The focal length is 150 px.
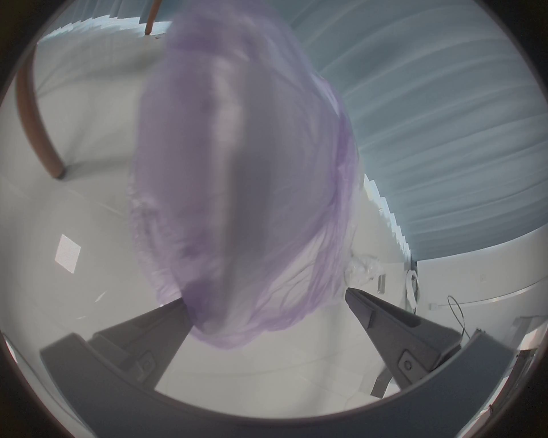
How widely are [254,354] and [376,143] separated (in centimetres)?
86.1

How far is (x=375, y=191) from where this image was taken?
0.75 metres

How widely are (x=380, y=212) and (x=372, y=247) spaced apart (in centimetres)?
32.4

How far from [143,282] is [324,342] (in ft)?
1.40

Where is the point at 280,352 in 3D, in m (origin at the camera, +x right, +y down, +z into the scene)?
(0.013, 0.269, 0.237)

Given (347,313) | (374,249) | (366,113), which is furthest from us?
(374,249)

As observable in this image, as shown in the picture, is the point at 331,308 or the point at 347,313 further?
the point at 347,313

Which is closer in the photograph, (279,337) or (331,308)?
(279,337)

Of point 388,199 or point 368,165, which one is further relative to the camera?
point 388,199

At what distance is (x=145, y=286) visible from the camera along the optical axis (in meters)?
0.15

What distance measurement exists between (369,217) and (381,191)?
234 mm

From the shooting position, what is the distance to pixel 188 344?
155 mm

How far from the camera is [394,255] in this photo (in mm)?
888

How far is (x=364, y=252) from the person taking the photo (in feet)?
1.77

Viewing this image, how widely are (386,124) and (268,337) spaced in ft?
2.47

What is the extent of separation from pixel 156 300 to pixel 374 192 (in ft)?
3.30

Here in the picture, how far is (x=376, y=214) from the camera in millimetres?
736

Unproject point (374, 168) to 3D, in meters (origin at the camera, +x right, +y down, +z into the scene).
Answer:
(0.495, -0.248, 0.620)

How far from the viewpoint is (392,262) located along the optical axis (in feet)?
2.70

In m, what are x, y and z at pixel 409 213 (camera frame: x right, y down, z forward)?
(0.946, -0.043, 0.813)

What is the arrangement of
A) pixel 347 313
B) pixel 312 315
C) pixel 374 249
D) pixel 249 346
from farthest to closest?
pixel 374 249 → pixel 347 313 → pixel 312 315 → pixel 249 346

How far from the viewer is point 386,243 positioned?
2.575 ft

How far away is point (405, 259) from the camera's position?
1.20 meters
